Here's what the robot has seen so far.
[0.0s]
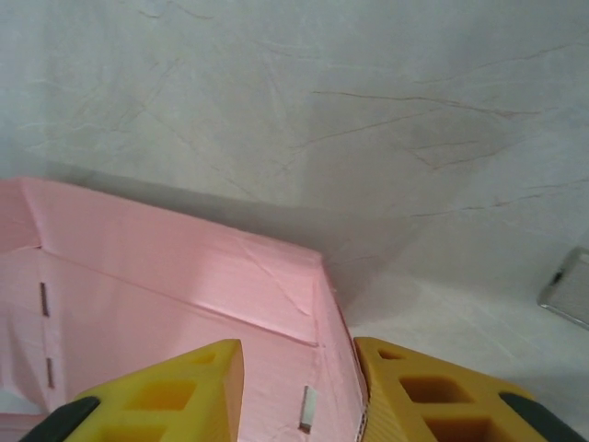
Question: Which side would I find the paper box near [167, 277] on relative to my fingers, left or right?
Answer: left

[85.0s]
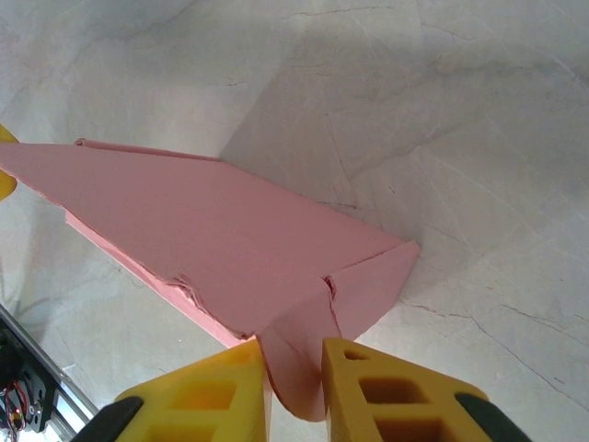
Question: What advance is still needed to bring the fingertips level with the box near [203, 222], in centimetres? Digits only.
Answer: 5

